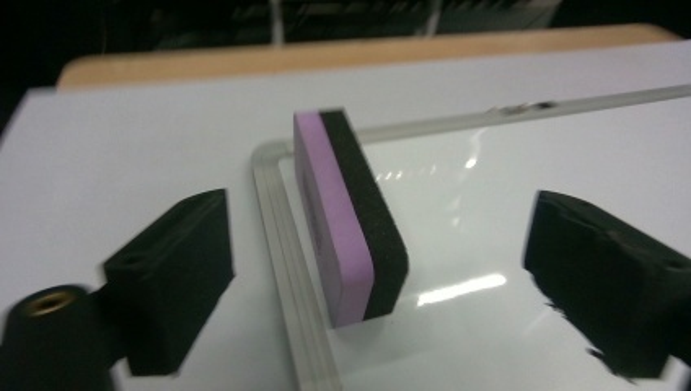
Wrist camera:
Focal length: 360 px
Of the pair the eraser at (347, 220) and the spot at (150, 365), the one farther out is the eraser at (347, 220).
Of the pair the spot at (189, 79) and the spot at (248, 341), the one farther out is the spot at (189, 79).
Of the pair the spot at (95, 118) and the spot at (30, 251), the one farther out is the spot at (95, 118).
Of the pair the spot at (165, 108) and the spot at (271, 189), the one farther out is the spot at (165, 108).
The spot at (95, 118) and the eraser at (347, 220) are 242 millimeters apart.
